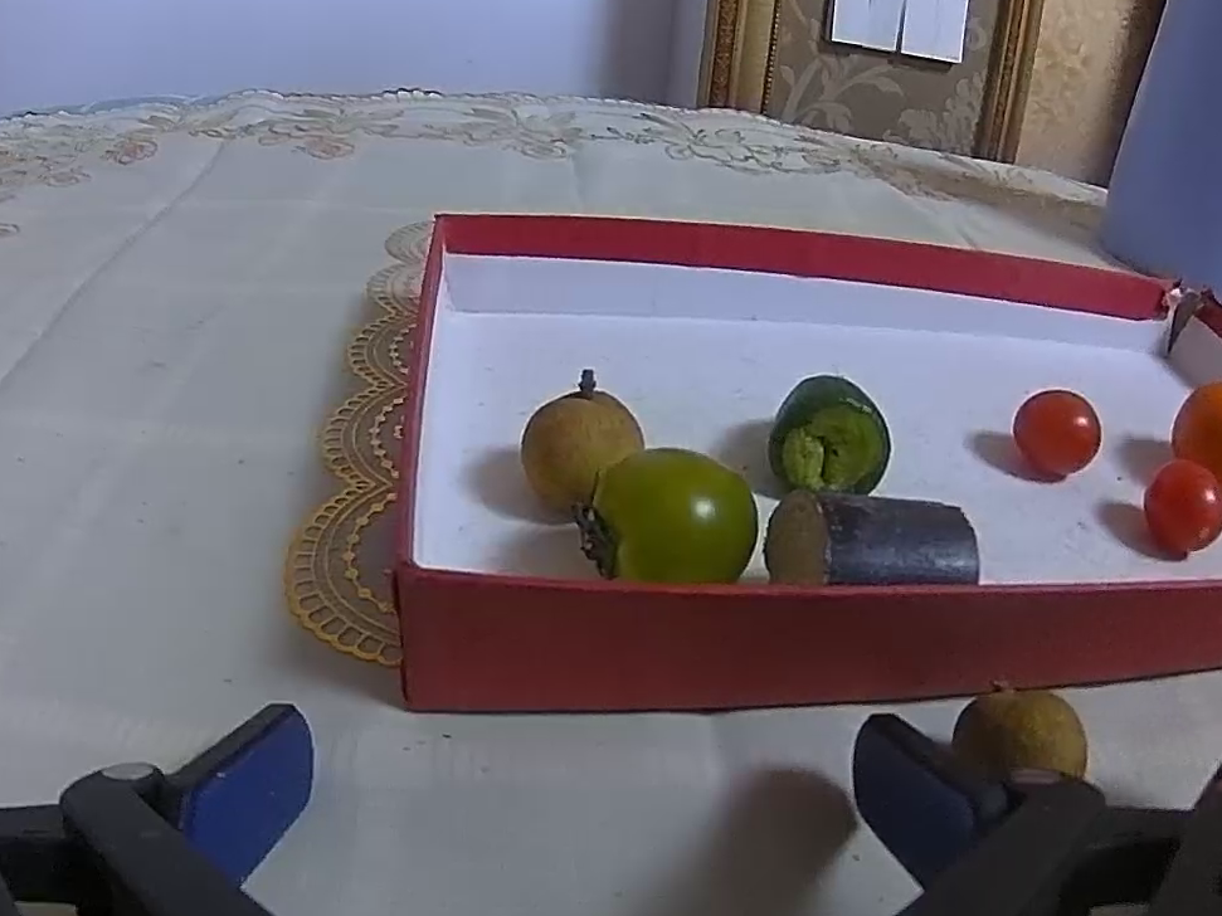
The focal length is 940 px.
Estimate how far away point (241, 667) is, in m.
0.18
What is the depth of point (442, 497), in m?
0.23
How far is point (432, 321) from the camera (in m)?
0.24
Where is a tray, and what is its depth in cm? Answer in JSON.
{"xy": [697, 323], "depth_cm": 32.1}
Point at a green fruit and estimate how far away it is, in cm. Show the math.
Pixel: (670, 516)
Edge pixels: (578, 515), (756, 515)
Size in the image = 756 - 578 = 178 px
Actual size: about 3.6 cm
Distance = focal length * actual size / size in the image = 940 * 3.6 / 178 = 19.0 cm
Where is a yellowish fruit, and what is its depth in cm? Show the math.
Pixel: (585, 432)
Edge pixels: (530, 486), (619, 401)
Size in the image = sqrt((619 - 530)^2 + (486 - 401)^2) = 123 px
Actual size: about 2.9 cm
Distance = focal length * actual size / size in the image = 940 * 2.9 / 123 = 22.2 cm
